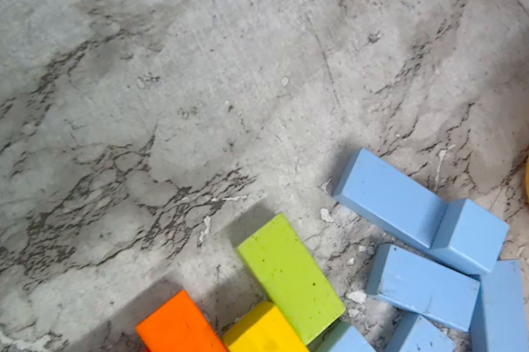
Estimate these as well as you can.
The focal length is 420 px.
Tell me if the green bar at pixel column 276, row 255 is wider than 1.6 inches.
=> no
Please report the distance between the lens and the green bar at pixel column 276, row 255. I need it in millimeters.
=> 212 millimeters from the camera.
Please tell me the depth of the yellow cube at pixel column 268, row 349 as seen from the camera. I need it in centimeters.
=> 19.3 centimeters.
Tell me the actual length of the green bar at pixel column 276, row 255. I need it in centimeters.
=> My estimate is 5.8 centimeters.
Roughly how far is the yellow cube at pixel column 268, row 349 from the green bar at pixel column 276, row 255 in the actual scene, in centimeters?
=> Straight line: 4.4 centimeters.
